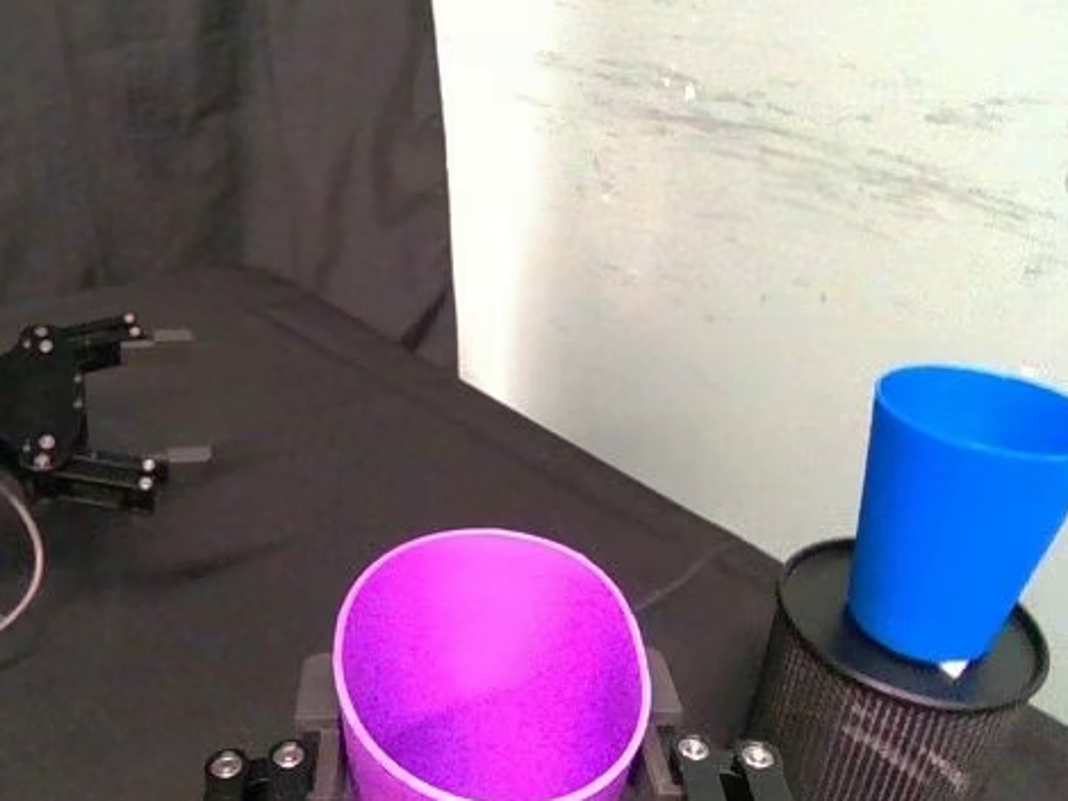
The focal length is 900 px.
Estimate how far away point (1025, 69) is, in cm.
55.6
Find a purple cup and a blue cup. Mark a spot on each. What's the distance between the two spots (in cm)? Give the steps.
Purple cup: pixel (493, 679), depth ≈ 17.6 cm
Blue cup: pixel (982, 458), depth ≈ 24.5 cm
Difference in the image plane ≈ 14.6 cm
Depth difference = 24.5 - 17.6 = 6.9 cm
Straight-line distance = √(difference in the image plane² + depth difference²) = √(14.6² + 6.9²) = 16.1 cm
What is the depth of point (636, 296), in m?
0.883
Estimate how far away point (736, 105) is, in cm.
73.3
